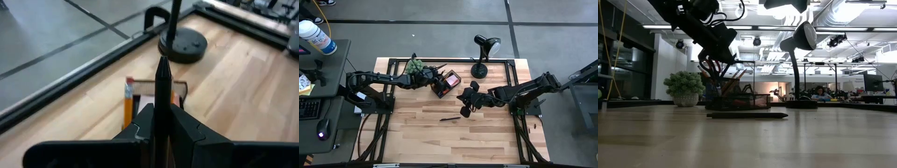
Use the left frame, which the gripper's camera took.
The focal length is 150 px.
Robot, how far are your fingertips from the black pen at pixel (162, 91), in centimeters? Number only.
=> 2.4
